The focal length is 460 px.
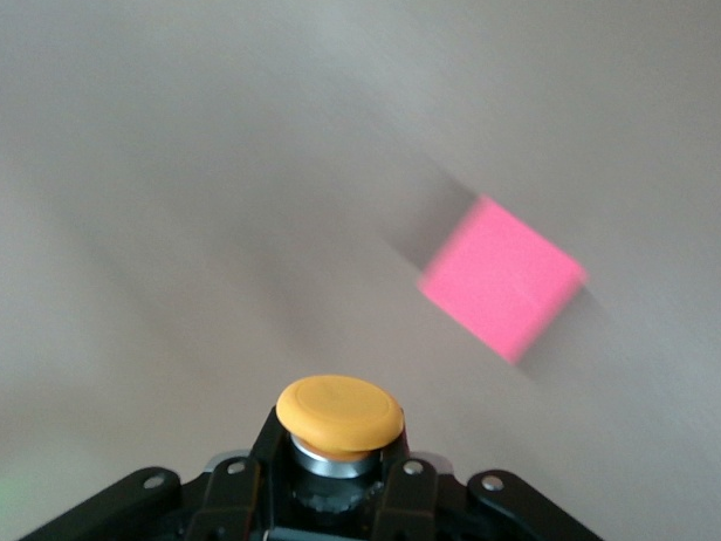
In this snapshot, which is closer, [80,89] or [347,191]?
[347,191]

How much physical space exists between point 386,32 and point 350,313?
183mm

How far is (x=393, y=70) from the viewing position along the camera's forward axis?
0.946ft

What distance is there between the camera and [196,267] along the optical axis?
1.120 feet

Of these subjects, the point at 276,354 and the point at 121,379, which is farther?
the point at 121,379

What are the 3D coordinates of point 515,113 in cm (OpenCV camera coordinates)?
(9.3, -9.4, 27.0)

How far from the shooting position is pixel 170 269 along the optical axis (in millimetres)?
348

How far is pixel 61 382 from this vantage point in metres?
0.39

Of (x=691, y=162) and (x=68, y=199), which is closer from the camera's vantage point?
(x=691, y=162)

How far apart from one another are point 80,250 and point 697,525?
1.545 ft

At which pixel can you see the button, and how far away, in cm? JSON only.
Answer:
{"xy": [341, 420], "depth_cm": 12.6}

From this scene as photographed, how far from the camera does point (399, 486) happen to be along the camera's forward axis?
0.11m

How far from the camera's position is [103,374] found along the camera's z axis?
375mm

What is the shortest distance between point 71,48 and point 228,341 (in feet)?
0.85

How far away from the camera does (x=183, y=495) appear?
0.368 feet

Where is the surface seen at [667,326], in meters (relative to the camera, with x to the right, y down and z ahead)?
(0.176, 0.032, 0.256)

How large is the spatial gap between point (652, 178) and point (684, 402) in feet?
0.43

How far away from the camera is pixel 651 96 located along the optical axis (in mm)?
250
